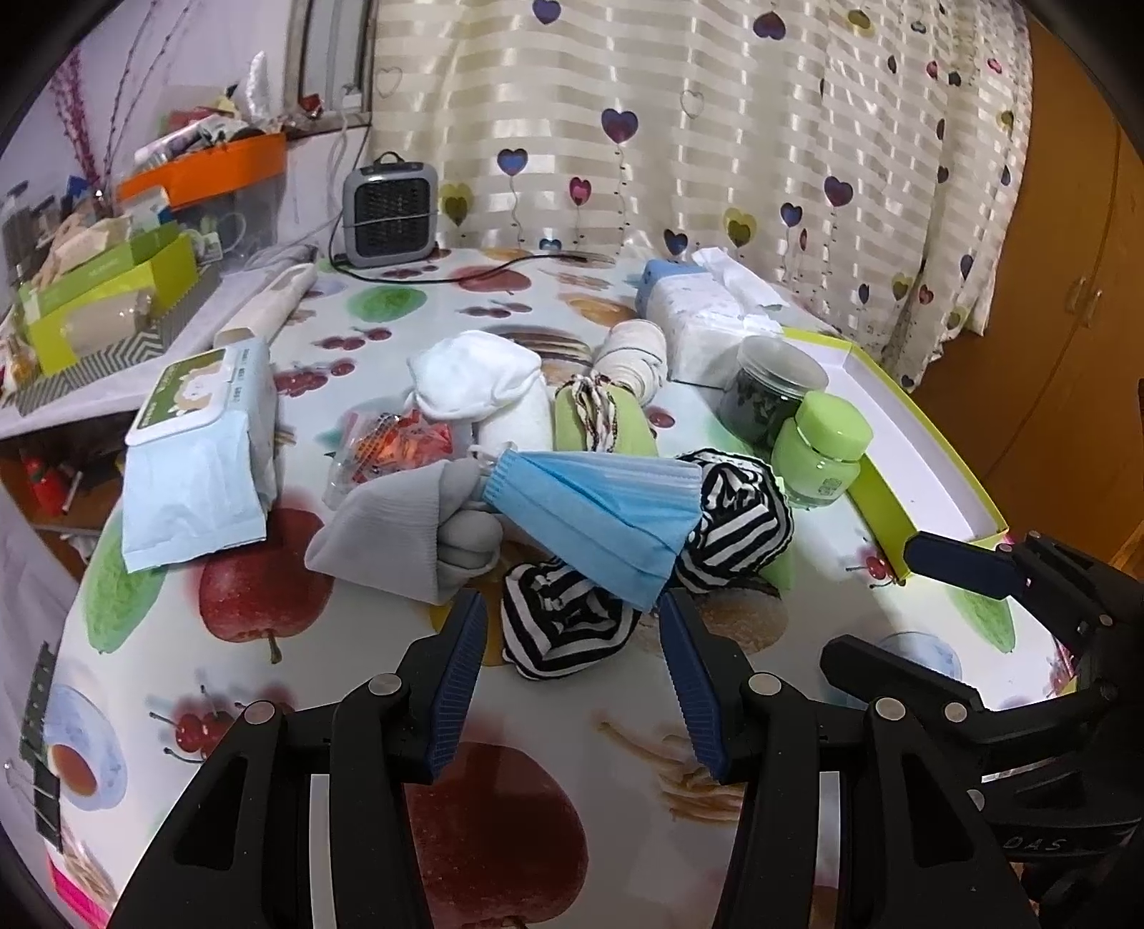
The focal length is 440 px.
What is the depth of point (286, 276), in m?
0.386
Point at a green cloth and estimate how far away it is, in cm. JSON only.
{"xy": [608, 425], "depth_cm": 22.1}
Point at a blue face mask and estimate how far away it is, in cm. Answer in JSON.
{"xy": [598, 514], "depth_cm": 15.8}
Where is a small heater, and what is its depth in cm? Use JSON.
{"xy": [390, 211], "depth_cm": 41.9}
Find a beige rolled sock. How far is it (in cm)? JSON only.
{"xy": [633, 354], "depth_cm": 27.4}
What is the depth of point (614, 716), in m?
0.159
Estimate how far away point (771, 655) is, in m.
0.185
